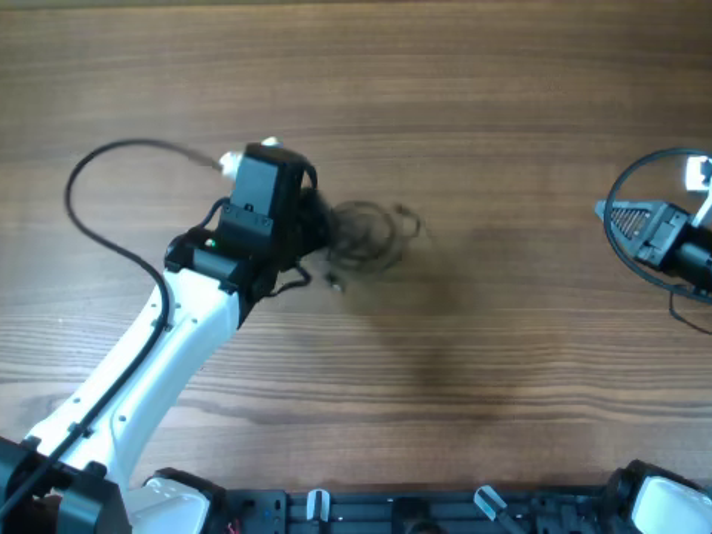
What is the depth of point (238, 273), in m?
0.547
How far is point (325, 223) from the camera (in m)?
0.715
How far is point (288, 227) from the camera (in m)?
0.672
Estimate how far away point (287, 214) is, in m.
0.627
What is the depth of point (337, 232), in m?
0.718
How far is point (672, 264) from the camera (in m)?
0.694
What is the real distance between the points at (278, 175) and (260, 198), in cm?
2.5
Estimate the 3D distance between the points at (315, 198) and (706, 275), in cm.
40.2
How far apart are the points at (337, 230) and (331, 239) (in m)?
0.011
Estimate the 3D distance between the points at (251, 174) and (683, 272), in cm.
44.1
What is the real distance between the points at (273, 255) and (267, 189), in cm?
6.0
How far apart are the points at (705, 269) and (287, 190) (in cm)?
41.7
